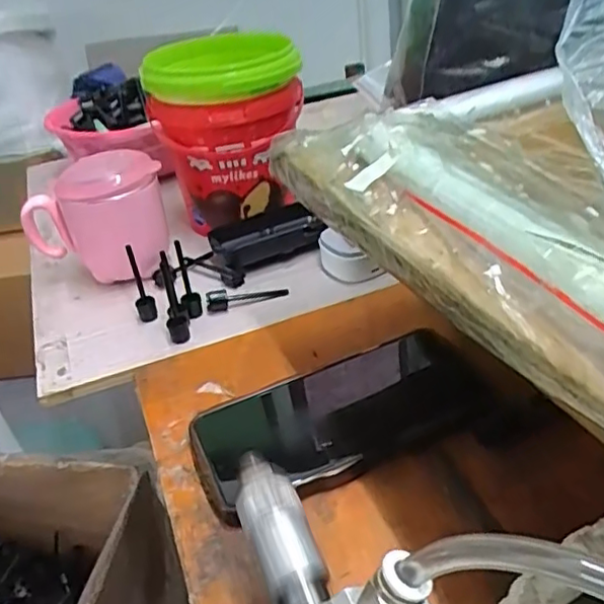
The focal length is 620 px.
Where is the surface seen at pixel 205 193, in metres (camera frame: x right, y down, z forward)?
(-0.085, -0.096, 0.541)

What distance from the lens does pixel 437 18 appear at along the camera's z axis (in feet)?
1.352

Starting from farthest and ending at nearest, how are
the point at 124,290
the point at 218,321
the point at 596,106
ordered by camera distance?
1. the point at 124,290
2. the point at 218,321
3. the point at 596,106

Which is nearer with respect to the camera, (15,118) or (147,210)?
(147,210)

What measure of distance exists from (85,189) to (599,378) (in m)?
0.399

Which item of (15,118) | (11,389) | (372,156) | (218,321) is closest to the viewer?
(372,156)

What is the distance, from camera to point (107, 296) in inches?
20.00

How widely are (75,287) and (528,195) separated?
1.299ft

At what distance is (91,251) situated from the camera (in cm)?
54.0

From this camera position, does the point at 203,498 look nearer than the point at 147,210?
Yes

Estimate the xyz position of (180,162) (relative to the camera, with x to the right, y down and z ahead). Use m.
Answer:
(-0.105, -0.121, 0.534)

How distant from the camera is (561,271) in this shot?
0.612 ft

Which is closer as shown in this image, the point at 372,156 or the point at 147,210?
the point at 372,156

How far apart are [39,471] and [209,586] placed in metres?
0.518

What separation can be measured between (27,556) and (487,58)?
90.2cm

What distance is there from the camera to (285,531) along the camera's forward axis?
0.220m

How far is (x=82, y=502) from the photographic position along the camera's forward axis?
0.760 metres

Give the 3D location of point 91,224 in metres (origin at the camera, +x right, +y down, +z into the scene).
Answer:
(-0.171, -0.063, 0.500)

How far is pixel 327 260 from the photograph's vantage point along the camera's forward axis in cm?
49.9

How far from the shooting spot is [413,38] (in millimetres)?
430

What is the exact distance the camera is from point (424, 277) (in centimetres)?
23.2

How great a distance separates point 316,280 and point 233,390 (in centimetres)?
13.8
